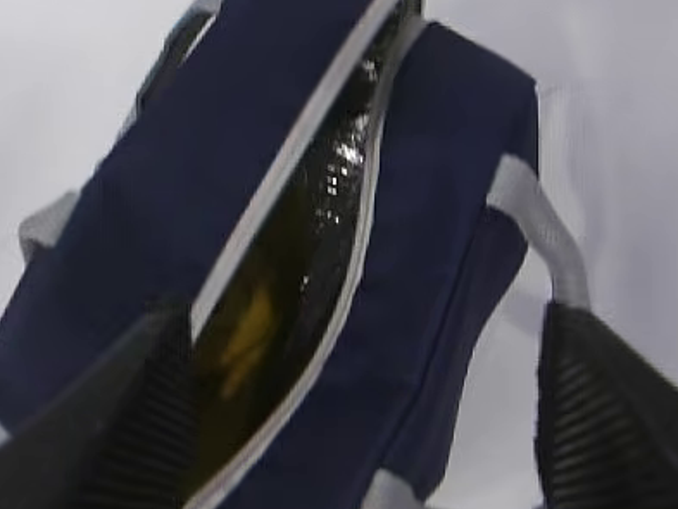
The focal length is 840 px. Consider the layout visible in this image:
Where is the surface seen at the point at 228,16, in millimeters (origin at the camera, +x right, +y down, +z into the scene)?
(-38, -82, 286)

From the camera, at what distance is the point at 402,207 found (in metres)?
0.283

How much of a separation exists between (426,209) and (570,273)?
8.7 cm

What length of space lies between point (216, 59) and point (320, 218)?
6.4cm

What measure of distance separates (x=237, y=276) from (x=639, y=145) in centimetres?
33.2

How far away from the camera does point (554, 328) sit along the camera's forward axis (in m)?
0.112

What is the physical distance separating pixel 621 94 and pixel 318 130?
0.312 m

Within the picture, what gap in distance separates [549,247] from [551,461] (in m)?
0.209

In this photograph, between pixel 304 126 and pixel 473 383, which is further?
pixel 473 383

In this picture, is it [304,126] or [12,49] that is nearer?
[304,126]

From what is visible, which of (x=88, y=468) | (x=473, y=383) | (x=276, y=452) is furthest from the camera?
(x=473, y=383)

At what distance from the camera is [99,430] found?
0.087 metres

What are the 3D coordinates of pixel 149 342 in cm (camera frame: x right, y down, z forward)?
(-2.3, 1.1, 10.6)

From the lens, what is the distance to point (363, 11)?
11.05 inches

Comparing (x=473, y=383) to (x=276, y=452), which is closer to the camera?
(x=276, y=452)

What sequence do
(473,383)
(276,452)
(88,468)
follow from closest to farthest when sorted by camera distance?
(88,468) → (276,452) → (473,383)

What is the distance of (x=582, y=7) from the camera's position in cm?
54.1

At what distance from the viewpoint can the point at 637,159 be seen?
1.666ft

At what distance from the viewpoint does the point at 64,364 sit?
26.8cm

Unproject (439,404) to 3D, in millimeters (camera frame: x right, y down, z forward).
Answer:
(33, 50, 285)

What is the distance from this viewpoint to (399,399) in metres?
0.267

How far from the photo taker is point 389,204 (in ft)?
0.932

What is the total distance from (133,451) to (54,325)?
18.6 cm
